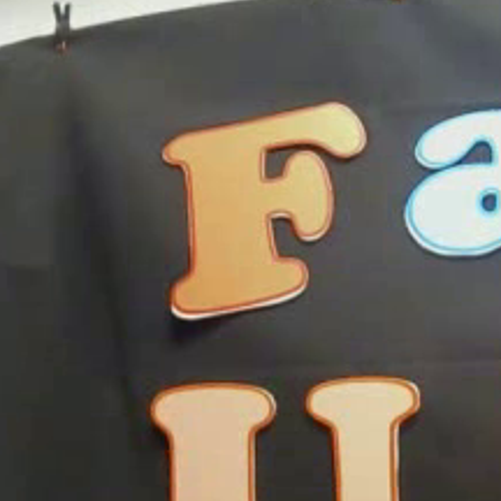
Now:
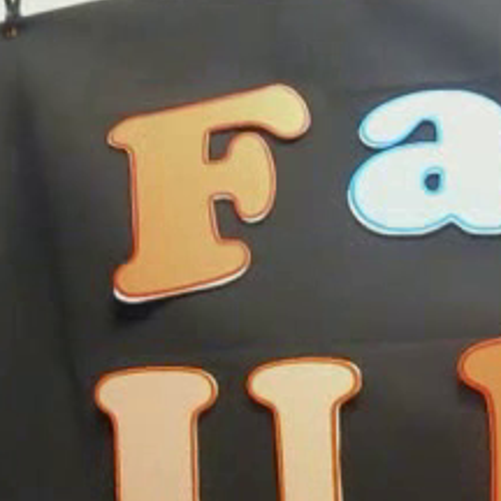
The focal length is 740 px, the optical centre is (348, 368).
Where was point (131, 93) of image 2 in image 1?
[184, 109]
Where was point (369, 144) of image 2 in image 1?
[425, 164]
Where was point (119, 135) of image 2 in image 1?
[175, 151]
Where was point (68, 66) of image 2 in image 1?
[120, 79]
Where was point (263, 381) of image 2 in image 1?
[321, 399]
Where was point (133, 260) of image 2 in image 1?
[190, 277]
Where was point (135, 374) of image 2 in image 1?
[192, 391]
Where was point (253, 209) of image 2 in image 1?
[311, 228]
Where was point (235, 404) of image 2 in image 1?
[293, 422]
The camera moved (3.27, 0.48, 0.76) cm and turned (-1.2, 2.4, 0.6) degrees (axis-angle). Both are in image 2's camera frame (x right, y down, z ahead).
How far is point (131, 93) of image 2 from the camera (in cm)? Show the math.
In image 1: (184, 109)
Lens distortion: too large to triangulate
Estimated depth ≈ 100.7 cm
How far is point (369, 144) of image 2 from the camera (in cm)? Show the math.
In image 1: (425, 164)
Lens distortion: too large to triangulate
Estimated depth ≈ 92.1 cm
